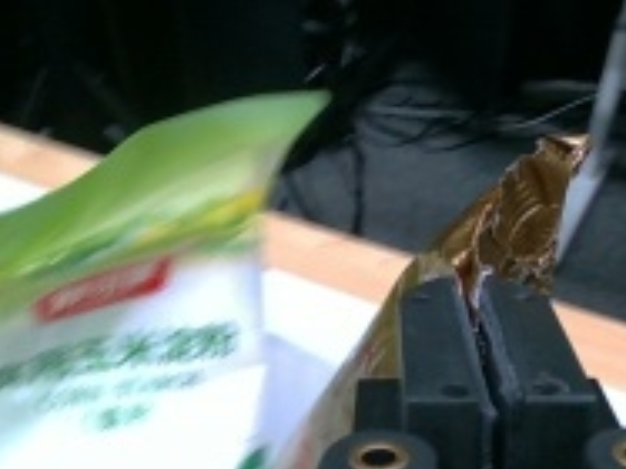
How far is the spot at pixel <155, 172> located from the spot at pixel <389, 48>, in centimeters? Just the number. 193.4
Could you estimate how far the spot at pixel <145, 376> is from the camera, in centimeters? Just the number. 23.2
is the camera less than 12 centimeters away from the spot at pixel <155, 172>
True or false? false
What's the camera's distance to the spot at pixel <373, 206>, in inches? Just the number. 65.3
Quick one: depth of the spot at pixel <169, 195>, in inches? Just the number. 8.3
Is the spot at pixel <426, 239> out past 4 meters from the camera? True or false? false
